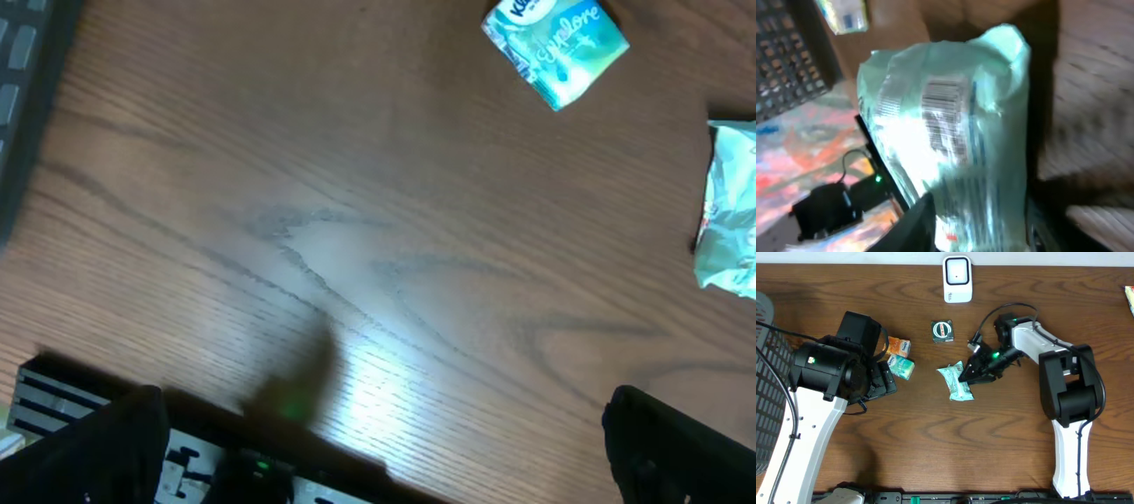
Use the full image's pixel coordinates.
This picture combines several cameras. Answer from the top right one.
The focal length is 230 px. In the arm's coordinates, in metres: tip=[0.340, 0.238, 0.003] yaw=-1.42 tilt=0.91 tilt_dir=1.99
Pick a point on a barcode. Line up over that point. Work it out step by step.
Barcode: at (945, 113)
Where the gripper would land: (976, 208)
Offset right in the picture ≈ -0.009 m
Offset up in the picture ≈ 0.046 m
Picture right, in the arm's axes = (cos(yaw), sin(yaw)) = (cos(-1.42), sin(-1.42)) = (0.150, -0.989)
Picture up, in the arm's axes = (-sin(yaw), cos(yaw)) = (0.989, 0.150)
Move = offset right · picture right + offset up · picture up = -0.009 · (0.150, -0.989) + 0.046 · (0.989, 0.150) = (0.044, 0.016) m
Goal = tip + move = (0.340, 0.238) + (0.044, 0.016) = (0.384, 0.254) m
Distance to move = √(0.044² + 0.016²) = 0.047 m
Lined up already (within 0.02 m)? 0.047 ≥ 0.02, so no
